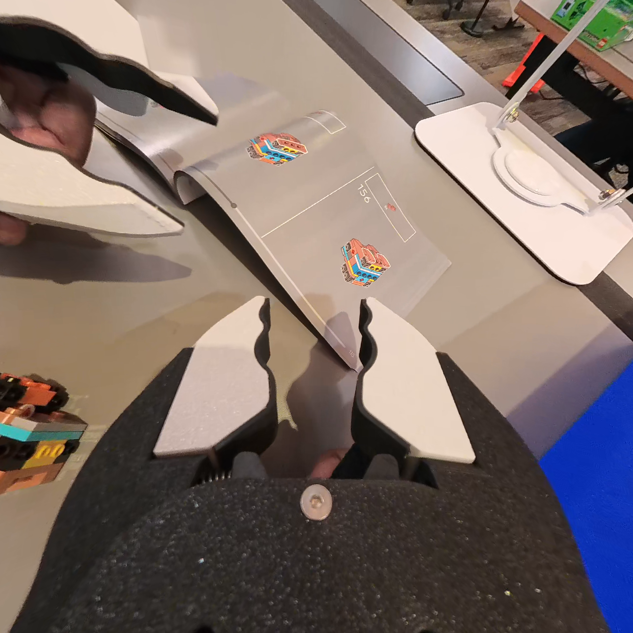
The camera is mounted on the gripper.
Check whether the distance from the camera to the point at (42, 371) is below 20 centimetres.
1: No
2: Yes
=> 2
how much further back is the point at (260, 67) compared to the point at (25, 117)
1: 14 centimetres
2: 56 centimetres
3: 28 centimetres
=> 1
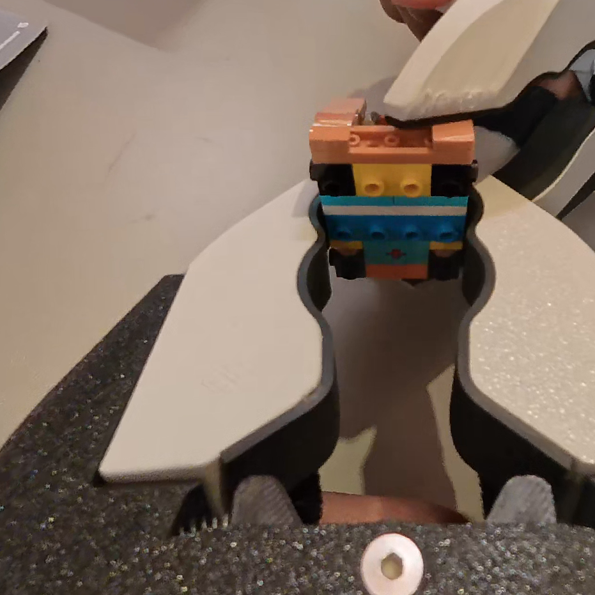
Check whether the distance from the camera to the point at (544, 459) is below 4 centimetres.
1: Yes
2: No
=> 2
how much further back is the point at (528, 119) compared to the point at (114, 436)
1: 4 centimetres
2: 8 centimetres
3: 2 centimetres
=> 2
